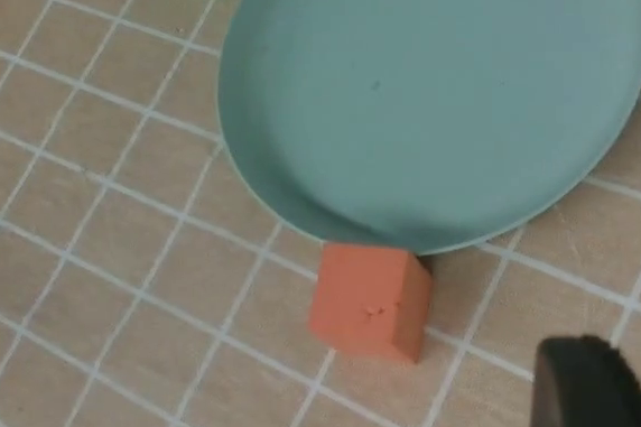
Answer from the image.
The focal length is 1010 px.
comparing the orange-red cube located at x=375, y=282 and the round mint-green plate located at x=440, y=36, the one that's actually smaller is the orange-red cube.
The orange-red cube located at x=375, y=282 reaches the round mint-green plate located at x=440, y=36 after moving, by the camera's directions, 3.5 centimetres right, 10.1 centimetres up and 7.0 centimetres forward.
